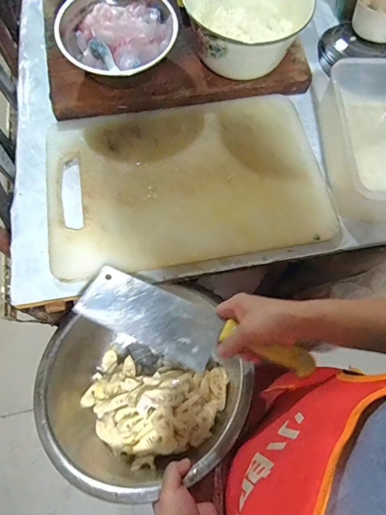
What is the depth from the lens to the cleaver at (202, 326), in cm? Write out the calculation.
Opposite edges: (91, 279), (310, 374)
Actual span parallel to the image plane ≈ 28.8 cm
Span in the image = √((310 − 91)² + (374 − 279)²) = 239 px
Focal length ≈ 340 px
Distance from the camera = focal length × actual span ÷ span in the image = 340 × 28.8 ÷ 239 = 41.0 cm
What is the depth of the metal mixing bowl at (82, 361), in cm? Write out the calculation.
Opposite edges: (34, 382), (238, 437)
Actual span parallel to the image plane ≈ 31.2 cm
Span in the image = √((238 − 34)² + (437 − 382)²) = 211 px
Distance from the camera = focal length × actual span ÷ span in the image = 340 × 31.2 ÷ 211 = 50.3 cm
